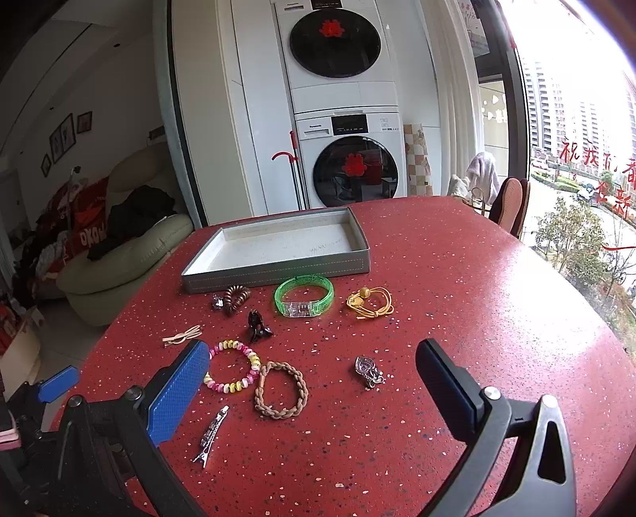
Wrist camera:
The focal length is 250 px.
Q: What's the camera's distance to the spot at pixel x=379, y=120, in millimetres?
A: 1130
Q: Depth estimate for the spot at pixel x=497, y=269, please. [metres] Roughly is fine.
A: 0.29
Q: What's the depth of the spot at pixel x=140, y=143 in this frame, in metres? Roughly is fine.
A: 1.61
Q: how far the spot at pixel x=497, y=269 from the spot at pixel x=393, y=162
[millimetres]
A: 1168
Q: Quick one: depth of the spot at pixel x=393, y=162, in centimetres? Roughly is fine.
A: 126
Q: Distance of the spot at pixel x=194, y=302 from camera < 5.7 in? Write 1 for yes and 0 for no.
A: 0
